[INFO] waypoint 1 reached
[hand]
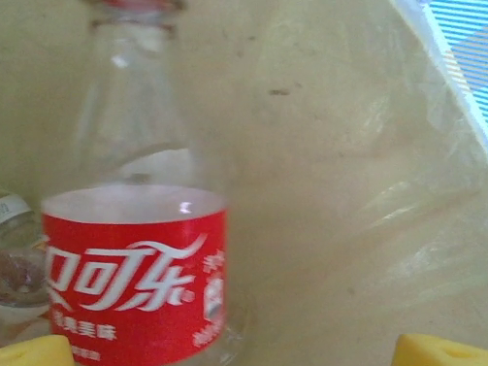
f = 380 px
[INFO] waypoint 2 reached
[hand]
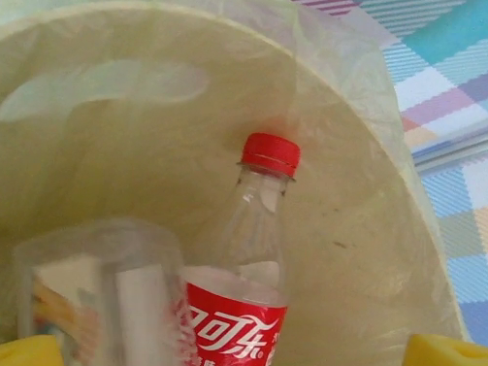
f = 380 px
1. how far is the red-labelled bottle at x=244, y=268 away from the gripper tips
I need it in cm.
9.4 cm
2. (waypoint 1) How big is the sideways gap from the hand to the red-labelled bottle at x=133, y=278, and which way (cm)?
Left: 2.8 cm
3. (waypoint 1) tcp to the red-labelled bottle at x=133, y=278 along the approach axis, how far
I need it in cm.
2.3 cm
